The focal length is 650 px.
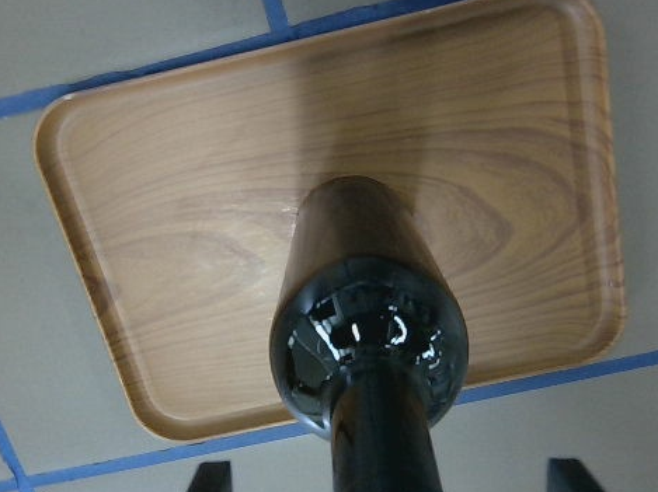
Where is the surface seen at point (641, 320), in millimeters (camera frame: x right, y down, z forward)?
(195, 46, 404)

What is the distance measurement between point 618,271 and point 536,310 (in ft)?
0.171

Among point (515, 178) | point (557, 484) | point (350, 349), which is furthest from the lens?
point (515, 178)

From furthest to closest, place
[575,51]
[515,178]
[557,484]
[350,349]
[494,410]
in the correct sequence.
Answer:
[494,410] → [515,178] → [575,51] → [350,349] → [557,484]

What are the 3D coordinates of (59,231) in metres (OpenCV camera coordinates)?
(-0.157, -0.008, 0.380)

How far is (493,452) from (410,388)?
10.80 inches

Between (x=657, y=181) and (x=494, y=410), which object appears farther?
(x=494, y=410)

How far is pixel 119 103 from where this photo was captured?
1.169 feet

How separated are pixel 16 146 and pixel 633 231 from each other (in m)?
0.358

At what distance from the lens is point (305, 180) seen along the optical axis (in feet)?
1.217

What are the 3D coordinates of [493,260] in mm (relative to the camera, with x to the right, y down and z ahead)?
(98, 8, 388)

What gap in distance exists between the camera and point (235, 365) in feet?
1.346

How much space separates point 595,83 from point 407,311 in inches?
8.39

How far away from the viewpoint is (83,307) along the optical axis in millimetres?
397

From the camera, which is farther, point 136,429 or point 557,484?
point 136,429

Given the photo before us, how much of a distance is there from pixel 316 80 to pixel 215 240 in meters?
0.109

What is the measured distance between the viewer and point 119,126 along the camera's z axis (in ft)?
1.182

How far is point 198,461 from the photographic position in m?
0.435

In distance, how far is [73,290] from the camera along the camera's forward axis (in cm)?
39.3

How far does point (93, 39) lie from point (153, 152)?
65 millimetres

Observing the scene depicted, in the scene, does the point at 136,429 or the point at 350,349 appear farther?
the point at 136,429

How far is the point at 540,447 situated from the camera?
1.425 feet

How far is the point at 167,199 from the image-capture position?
1.227 ft
